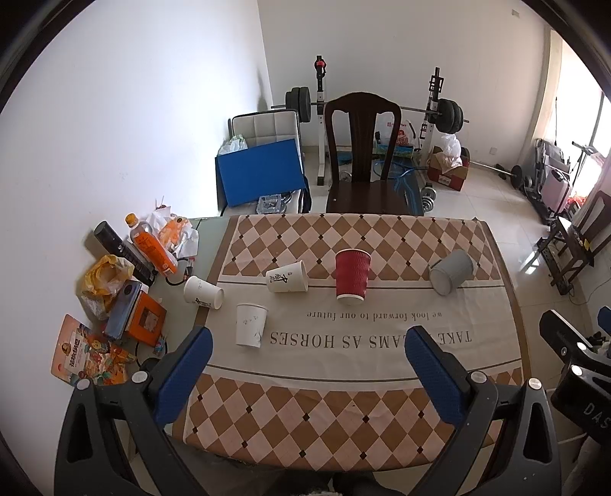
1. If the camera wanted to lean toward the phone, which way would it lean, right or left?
left
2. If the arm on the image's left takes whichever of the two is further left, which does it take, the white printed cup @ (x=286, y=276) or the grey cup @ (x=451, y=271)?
the white printed cup
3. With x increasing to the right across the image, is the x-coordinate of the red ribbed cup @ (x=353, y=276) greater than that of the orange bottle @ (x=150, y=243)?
yes
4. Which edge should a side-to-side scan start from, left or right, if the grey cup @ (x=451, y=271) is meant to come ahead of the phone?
right
